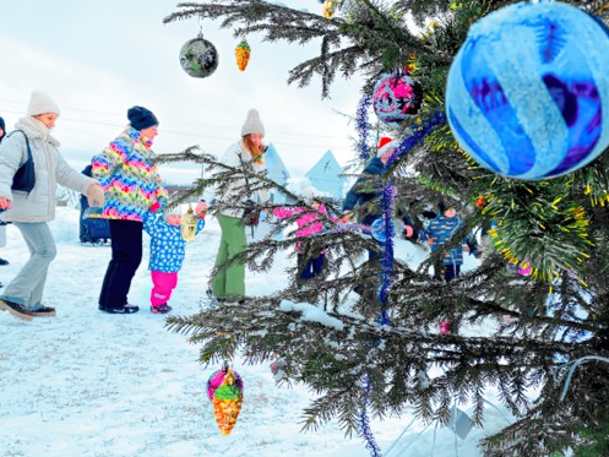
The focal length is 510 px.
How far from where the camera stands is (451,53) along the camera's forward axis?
1.42 meters

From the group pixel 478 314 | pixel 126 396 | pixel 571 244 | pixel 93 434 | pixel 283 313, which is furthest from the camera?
pixel 126 396

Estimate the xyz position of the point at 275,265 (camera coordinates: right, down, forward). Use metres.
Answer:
(-0.56, 0.70, 9.61)

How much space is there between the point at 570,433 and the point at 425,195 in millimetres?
1210

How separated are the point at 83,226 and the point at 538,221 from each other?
11.3 m

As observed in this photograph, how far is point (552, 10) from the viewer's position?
713 mm

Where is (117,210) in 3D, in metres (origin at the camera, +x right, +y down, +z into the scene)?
(-1.86, -0.18, 4.96)

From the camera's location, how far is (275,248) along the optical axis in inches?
81.8

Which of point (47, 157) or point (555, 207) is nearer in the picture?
point (555, 207)

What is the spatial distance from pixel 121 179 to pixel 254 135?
137 centimetres

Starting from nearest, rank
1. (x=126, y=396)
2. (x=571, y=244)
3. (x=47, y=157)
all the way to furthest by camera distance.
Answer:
(x=571, y=244)
(x=126, y=396)
(x=47, y=157)

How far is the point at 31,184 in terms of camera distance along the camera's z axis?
14.7 feet

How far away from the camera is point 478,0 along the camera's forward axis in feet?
4.58

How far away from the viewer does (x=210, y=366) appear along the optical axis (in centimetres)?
390

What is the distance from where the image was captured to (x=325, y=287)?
1.91m

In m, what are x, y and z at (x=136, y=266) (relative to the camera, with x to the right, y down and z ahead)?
(-1.77, 0.40, 5.29)

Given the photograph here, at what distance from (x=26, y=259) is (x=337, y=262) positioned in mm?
8235

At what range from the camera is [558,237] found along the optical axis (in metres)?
1.15

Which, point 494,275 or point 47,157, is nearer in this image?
point 494,275

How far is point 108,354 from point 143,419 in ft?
4.31

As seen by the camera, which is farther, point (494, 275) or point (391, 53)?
point (494, 275)

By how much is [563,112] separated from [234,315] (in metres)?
0.97

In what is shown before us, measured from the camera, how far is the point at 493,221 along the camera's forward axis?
1.35m
